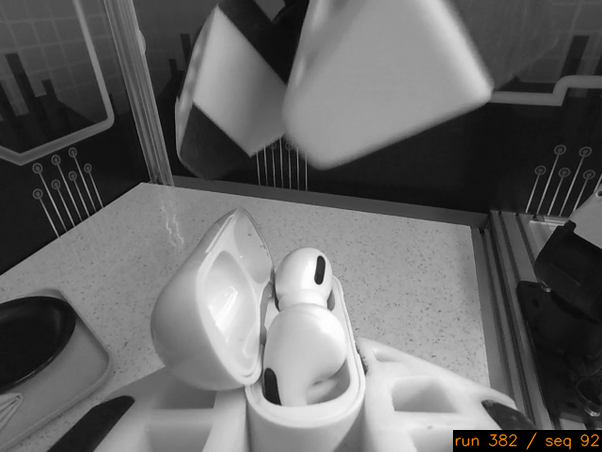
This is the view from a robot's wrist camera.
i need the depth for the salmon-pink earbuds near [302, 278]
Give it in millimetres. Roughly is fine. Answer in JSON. {"estimate_mm": 81}
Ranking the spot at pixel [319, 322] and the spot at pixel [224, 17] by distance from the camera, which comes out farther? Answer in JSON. {"estimate": "spot at pixel [224, 17]"}
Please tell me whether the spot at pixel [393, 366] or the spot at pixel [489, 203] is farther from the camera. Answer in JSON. {"estimate": "spot at pixel [489, 203]"}
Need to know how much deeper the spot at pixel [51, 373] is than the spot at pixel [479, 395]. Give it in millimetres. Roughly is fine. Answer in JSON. {"estimate_mm": 346}
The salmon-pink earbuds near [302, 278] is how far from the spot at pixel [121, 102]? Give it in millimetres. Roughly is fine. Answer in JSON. {"estimate_mm": 817}
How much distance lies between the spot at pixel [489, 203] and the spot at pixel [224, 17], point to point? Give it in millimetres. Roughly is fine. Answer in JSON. {"estimate_mm": 672}
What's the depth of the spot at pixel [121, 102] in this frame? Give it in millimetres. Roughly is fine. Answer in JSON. {"estimate_mm": 756}
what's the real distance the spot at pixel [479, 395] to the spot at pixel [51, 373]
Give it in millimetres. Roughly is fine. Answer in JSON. {"estimate_mm": 486}
